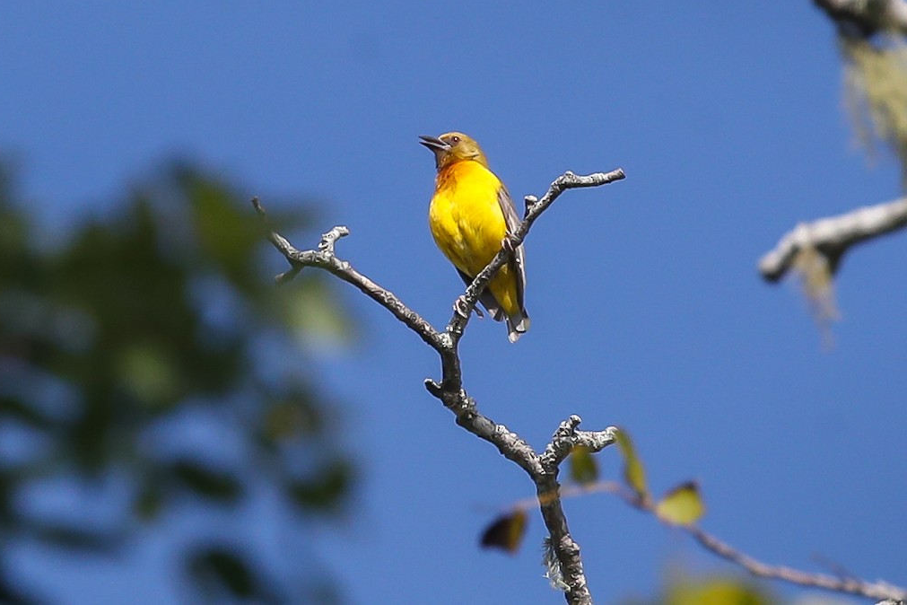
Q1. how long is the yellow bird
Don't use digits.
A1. fifteen centimetres

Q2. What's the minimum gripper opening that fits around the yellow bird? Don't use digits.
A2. six centimetres

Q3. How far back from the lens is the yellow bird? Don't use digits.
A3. one hundred thirty-four centimetres

